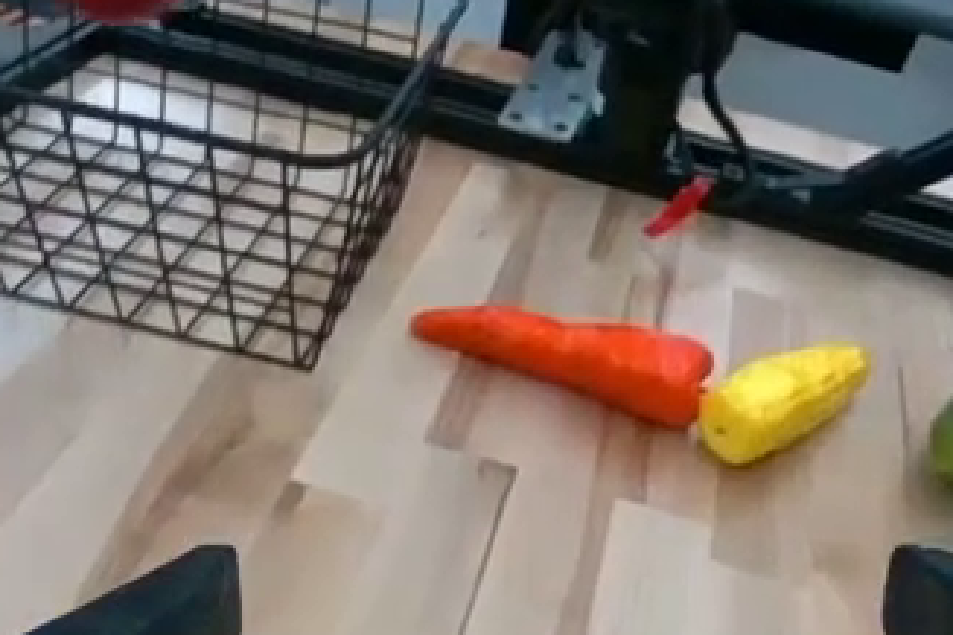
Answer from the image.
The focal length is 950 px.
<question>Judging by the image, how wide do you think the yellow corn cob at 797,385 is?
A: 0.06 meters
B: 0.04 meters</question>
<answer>B</answer>
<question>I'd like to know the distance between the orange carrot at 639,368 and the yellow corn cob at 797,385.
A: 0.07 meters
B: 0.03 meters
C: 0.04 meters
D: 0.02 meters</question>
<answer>A</answer>
